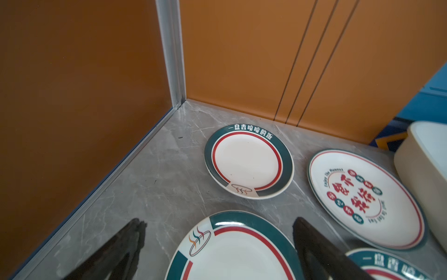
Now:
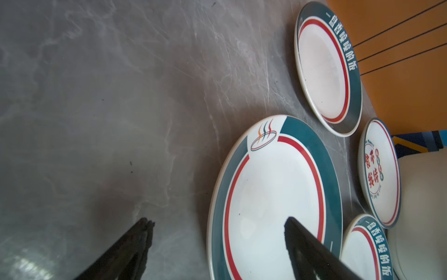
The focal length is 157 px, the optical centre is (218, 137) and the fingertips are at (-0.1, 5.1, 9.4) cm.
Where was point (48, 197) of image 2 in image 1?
out of view
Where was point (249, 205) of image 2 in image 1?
out of view
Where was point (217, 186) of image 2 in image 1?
out of view
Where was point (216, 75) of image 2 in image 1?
[163, 219]
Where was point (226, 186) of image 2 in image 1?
out of view
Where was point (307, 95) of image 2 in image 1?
[226, 189]
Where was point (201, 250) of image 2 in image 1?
out of view
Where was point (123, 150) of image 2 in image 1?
out of view
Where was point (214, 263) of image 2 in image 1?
out of view
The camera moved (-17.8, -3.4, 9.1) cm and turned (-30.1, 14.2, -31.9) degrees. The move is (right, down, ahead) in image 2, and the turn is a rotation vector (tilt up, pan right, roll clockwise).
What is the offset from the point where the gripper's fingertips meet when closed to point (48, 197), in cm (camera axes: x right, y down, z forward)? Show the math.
In image 1: out of view, so can't triangulate
Estimated depth: about 9.1 cm
Right of the camera: about -9.9 cm
Down from the camera: about 3.2 cm
Offset = (right, down, depth) - fingertips = (-9.9, 3.2, 9.1) - (-0.1, 5.1, 9.4) = (-9.8, -1.9, -0.3) cm
Between the fingers? no
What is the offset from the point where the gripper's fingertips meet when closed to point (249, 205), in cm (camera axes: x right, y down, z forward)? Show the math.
In image 1: out of view, so can't triangulate
Estimated depth: about 16.3 cm
Right of the camera: about 3.3 cm
Down from the camera: about 6.7 cm
Offset = (right, down, depth) - fingertips = (3.3, 6.7, 16.3) - (-0.1, 5.1, 9.4) = (3.4, 1.6, 6.9) cm
Between the fingers? no
